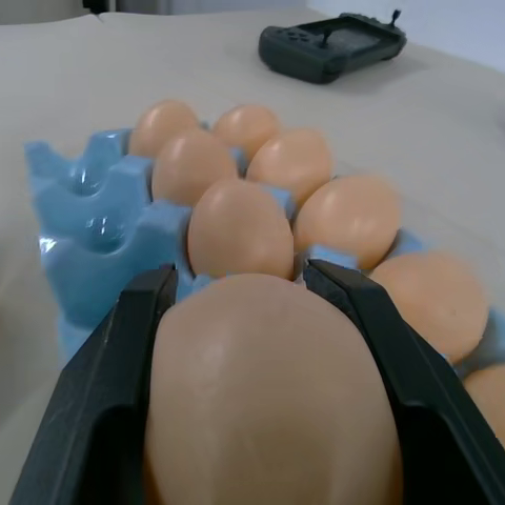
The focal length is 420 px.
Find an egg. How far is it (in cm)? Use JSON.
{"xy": [350, 216], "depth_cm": 16.1}
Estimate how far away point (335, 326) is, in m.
0.066
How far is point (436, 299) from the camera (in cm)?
12.9
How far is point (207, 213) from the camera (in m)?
0.135
